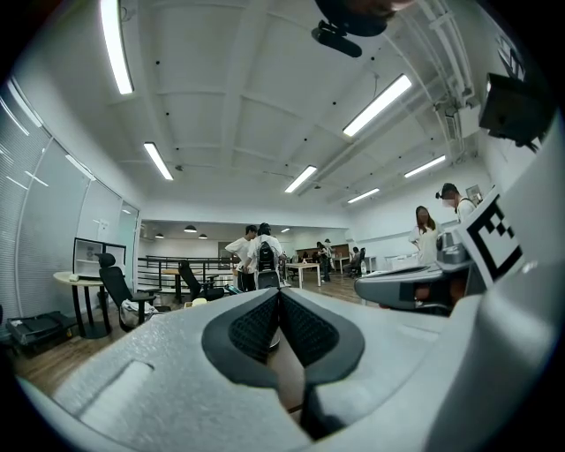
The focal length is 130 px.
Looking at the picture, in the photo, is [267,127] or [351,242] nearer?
[267,127]

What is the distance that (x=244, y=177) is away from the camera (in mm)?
4254

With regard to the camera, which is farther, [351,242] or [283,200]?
[351,242]

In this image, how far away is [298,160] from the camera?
3.600 metres

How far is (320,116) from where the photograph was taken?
226.8cm

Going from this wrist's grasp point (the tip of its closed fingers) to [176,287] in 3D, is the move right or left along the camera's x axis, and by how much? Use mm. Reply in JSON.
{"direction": "left", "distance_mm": 2497}

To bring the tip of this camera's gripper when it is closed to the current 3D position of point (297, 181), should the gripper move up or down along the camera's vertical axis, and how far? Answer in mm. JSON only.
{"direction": "up", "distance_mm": 1116}

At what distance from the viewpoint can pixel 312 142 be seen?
2.982 meters

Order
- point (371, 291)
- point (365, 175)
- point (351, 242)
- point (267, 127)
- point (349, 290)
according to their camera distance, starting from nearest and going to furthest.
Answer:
1. point (371, 291)
2. point (267, 127)
3. point (349, 290)
4. point (365, 175)
5. point (351, 242)

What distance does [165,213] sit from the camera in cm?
333.4

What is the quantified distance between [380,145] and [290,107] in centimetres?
252.4

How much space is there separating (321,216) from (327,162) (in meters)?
2.435

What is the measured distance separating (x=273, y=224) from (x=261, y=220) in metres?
0.431

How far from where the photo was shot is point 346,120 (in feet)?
7.476

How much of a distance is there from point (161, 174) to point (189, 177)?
91.2 centimetres

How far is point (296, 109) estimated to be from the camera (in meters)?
2.133

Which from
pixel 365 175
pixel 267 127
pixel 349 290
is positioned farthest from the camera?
pixel 365 175

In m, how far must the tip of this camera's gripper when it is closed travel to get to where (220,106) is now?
3.159

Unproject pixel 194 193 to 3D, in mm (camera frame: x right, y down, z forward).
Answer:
(-2704, -989, 3800)

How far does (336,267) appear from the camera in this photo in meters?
6.630

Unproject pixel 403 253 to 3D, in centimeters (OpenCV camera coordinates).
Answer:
(476.9, 112.7, 402.3)

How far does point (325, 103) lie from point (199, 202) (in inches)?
164.88

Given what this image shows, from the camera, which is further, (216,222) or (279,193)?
(279,193)

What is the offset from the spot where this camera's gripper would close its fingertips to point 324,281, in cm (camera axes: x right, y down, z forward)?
(177.0, 218.8, 480.3)

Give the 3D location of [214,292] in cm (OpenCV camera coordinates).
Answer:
(-115.2, 120.2, 207.6)

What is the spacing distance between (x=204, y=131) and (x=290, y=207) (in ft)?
12.067

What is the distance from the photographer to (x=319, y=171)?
13.189 feet
